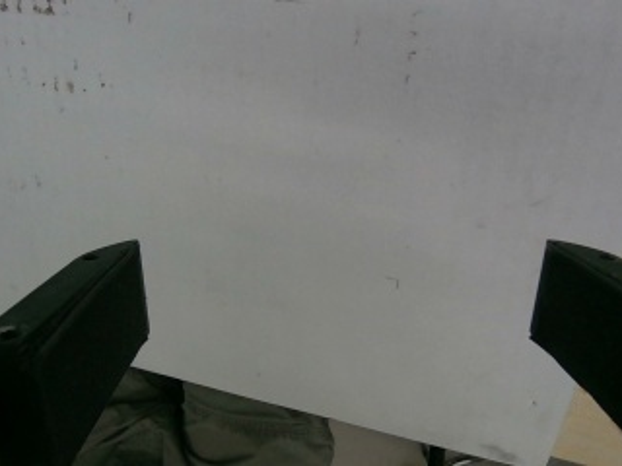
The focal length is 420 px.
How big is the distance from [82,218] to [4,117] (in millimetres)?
81

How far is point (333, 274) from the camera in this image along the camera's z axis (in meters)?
0.241

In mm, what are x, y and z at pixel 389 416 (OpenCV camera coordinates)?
(48, 112, 257)

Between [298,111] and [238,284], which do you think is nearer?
[298,111]

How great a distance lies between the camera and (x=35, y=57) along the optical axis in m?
0.247

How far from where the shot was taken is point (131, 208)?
25.9 centimetres

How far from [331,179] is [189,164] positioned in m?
0.083

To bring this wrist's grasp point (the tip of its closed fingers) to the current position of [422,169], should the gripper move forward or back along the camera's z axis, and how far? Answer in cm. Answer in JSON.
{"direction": "forward", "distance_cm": 10.3}

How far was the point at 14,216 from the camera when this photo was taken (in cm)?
28.2

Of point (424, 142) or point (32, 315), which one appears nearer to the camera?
point (32, 315)

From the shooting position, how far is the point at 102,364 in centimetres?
7.6

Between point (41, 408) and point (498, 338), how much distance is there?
223mm

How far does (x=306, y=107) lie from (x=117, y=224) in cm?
14.1

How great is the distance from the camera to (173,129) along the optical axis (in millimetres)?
239

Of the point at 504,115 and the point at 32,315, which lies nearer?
the point at 32,315

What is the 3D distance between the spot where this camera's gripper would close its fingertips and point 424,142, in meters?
0.123

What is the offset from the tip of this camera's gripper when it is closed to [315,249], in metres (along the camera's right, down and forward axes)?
(-0.003, 0.003, 0.127)

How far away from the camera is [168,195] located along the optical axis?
25.1 cm

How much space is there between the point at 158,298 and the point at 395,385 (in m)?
0.158

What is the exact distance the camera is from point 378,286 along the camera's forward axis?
23.7 centimetres

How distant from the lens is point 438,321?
0.770 ft

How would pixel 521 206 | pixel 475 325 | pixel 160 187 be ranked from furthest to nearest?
pixel 160 187, pixel 475 325, pixel 521 206

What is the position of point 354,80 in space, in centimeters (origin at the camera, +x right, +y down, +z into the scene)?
(2.2, -7.6, 21.2)

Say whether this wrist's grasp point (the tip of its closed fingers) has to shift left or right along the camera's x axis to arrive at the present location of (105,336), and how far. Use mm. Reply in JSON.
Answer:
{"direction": "left", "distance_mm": 44}

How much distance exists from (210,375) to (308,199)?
0.139 metres

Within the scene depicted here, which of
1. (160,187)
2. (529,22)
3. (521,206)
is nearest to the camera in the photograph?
(529,22)

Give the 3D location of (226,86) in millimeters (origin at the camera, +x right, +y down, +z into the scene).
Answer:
(-46, -79, 226)
